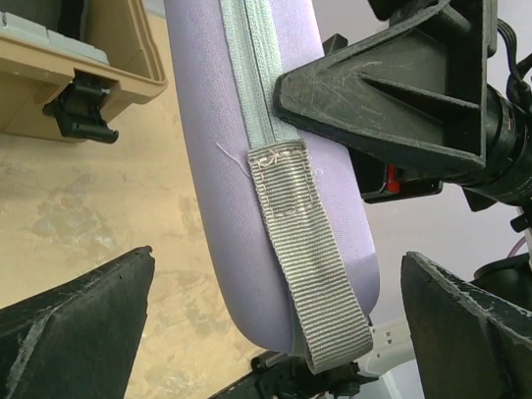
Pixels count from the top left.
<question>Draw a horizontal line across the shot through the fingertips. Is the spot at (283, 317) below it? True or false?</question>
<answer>True</answer>
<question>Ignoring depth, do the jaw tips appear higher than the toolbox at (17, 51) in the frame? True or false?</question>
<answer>False</answer>
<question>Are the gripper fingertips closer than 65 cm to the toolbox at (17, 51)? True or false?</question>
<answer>True</answer>
